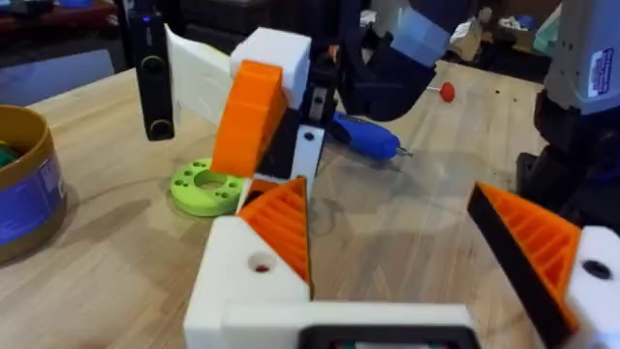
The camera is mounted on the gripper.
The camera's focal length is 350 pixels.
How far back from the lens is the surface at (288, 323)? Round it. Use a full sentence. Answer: Relative to the camera, the surface at (288, 323) sits at a depth of 12 centimeters.
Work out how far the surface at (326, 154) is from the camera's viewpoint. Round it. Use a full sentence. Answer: The estimated depth of the surface at (326, 154) from the camera is 51 centimeters.
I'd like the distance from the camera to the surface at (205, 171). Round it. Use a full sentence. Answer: The estimated depth of the surface at (205, 171) from the camera is 43 centimeters.
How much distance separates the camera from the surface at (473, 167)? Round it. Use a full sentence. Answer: Seen from the camera, the surface at (473, 167) lies at a depth of 52 centimeters.
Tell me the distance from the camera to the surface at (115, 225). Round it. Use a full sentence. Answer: In camera coordinates, the surface at (115, 225) has a depth of 37 centimeters.
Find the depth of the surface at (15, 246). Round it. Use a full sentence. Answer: Measured from the camera, the surface at (15, 246) is 31 centimeters away.
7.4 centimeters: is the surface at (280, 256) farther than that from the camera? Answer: Yes.
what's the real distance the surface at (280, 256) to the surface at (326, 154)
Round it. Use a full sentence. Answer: The distance from the surface at (280, 256) to the surface at (326, 154) is 37 centimeters.
